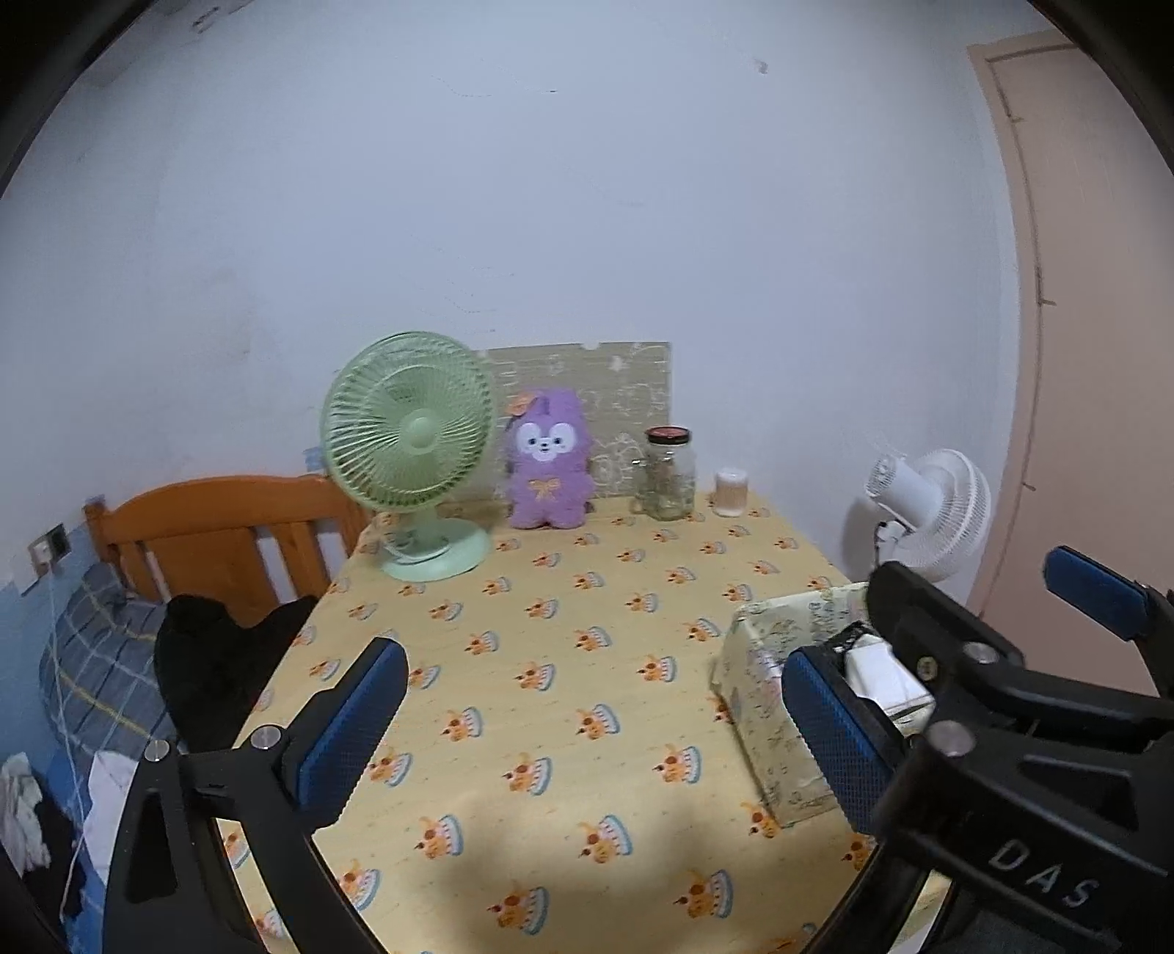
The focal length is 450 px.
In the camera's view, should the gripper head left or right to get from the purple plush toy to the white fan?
right

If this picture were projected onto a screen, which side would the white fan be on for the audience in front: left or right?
right

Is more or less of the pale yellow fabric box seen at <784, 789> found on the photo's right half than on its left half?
more

